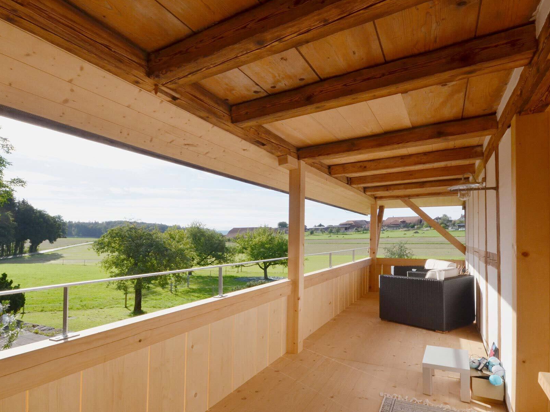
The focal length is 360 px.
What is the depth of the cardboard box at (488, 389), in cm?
277.5
